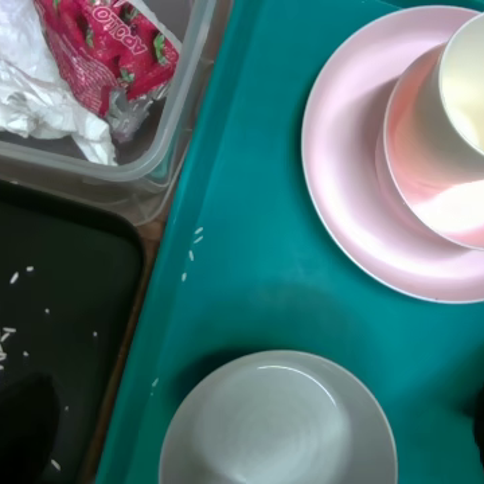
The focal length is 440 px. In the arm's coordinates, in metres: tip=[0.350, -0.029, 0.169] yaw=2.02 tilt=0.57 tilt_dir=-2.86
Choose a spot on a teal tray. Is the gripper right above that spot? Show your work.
Teal tray: at (274, 293)
Spot straight below the gripper: (237, 328)
Error right in the picture ≈ 0.023 m
Error up in the picture ≈ 0.021 m
Picture right, in the arm's axes = (cos(yaw), sin(yaw)) = (cos(2.02), sin(2.02)) = (-0.434, 0.901)
Picture up, in the arm's axes = (-sin(yaw), cos(yaw)) = (-0.901, -0.434)
Move = error right × picture right + error up × picture up = 0.023 × (-0.434, 0.901) + 0.021 × (-0.901, -0.434) = (-0.029, 0.012) m
Target = tip + move = (0.350, -0.029) + (-0.029, 0.012) = (0.321, -0.017) m
Length of the move = √((-0.029)² + 0.012²) = 0.031 m
Lined up (within 0.02 m)? 0.031 ≥ 0.02, so no
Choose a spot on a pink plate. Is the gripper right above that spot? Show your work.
Pink plate: at (436, 270)
Spot straight below the gripper: (237, 328)
Error right in the picture ≈ 0.122 m
Error up in the picture ≈ 0.037 m
Picture right, in the arm's axes = (cos(yaw), sin(yaw)) = (cos(2.02), sin(2.02)) = (-0.434, 0.901)
Picture up, in the arm's axes = (-sin(yaw), cos(yaw)) = (-0.901, -0.434)
Move = error right × picture right + error up × picture up = 0.122 × (-0.434, 0.901) + 0.037 × (-0.901, -0.434) = (-0.086, 0.094) m
Target = tip + move = (0.350, -0.029) + (-0.086, 0.094) = (0.264, 0.065) m
Length of the move = √((-0.086)² + 0.094²) = 0.127 m
Lined up (within 0.02 m)? 0.127 ≥ 0.02, so no
